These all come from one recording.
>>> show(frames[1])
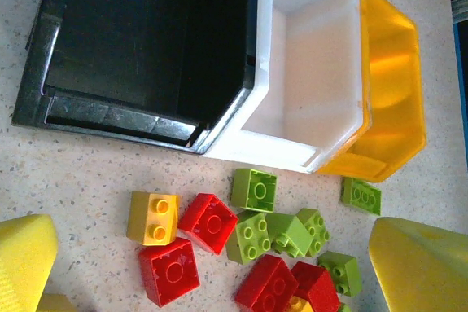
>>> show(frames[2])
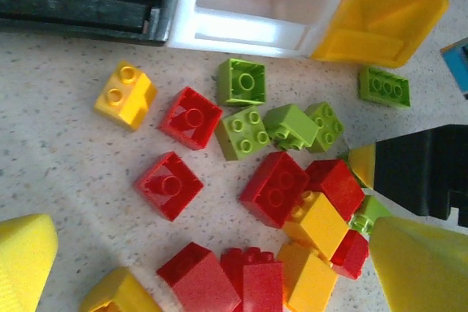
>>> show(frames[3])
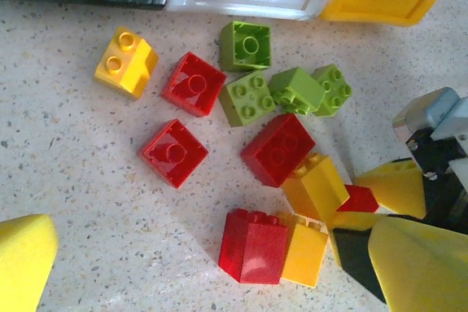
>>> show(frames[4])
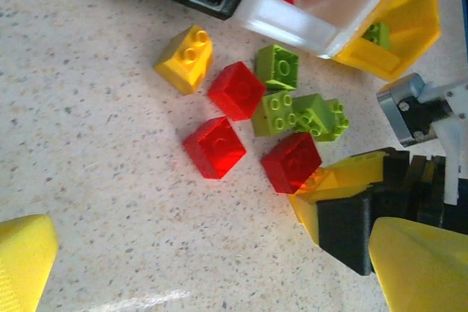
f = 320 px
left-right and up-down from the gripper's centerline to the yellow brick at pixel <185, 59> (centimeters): left: 1.7 / up: 1.4
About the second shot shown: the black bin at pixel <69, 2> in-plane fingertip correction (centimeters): left: 8.0 / up: 4.9
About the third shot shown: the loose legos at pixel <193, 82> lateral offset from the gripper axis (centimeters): left: 1.3
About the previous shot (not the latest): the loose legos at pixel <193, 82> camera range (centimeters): 21.1
